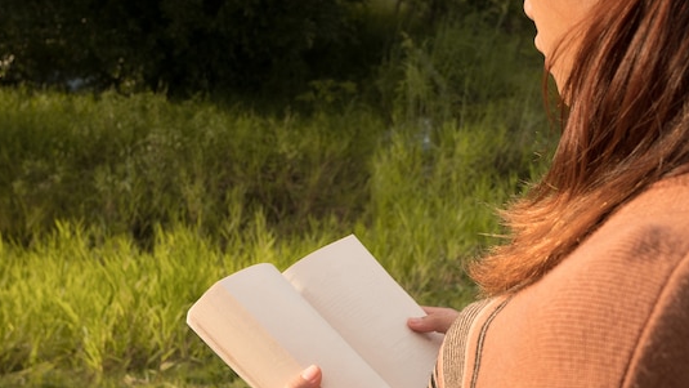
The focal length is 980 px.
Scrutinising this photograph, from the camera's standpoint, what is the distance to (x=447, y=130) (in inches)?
274

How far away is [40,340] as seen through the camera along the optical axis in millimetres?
3884

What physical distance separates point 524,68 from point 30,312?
635 centimetres

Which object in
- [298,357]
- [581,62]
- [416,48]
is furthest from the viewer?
[416,48]

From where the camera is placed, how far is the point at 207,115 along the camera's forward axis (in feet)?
27.5

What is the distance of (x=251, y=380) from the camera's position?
4.22 feet

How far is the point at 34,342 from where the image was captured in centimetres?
385

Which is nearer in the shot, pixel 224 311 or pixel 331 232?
pixel 224 311

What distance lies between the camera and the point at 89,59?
10170 mm

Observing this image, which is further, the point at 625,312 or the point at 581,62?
the point at 581,62

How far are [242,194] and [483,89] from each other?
291 centimetres

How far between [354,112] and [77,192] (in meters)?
2.82

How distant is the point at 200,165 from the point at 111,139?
3.89ft

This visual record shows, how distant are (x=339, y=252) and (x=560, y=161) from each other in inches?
27.4

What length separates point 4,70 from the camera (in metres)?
10.1

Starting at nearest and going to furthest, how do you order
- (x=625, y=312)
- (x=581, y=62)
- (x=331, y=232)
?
(x=625, y=312) → (x=581, y=62) → (x=331, y=232)

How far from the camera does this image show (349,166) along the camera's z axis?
24.4 feet

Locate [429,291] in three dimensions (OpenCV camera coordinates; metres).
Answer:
(0.37, 0.43, 4.31)

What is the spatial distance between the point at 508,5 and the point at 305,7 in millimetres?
2337

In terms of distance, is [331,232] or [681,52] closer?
[681,52]

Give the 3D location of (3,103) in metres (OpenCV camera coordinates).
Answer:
(-3.08, -0.81, 8.87)

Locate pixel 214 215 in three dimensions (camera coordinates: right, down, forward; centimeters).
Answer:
(-83, 14, 625)

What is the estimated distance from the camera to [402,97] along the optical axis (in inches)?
340
